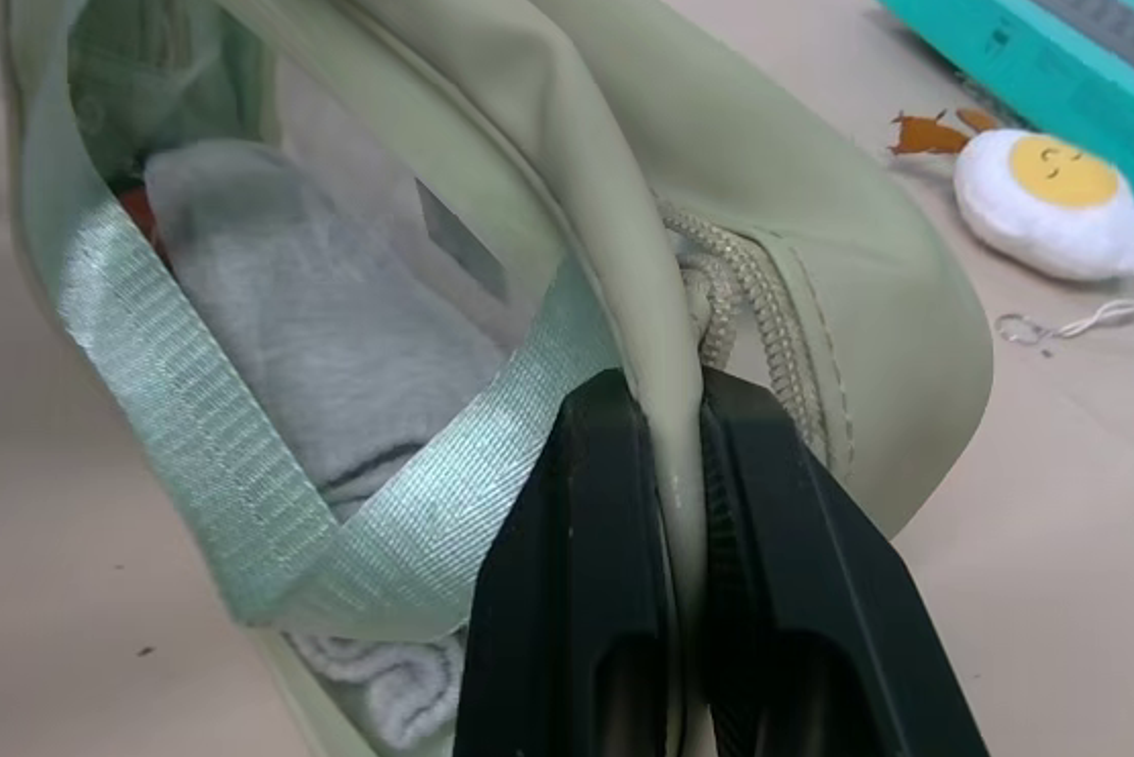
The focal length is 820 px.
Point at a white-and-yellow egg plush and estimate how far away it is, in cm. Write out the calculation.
Location: (1041, 198)
Edges: (1025, 263), (1077, 150)
Apparent size = sqrt((1077 - 1025)**2 + (263 - 150)**2) = 124 px
Real size ~ 5.7 cm
Depth = focal length * real size / apparent size = 820 * 5.7 / 124 = 37.7 cm
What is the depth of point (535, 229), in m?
0.104
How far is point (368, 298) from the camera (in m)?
0.172
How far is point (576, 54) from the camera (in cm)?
10.1
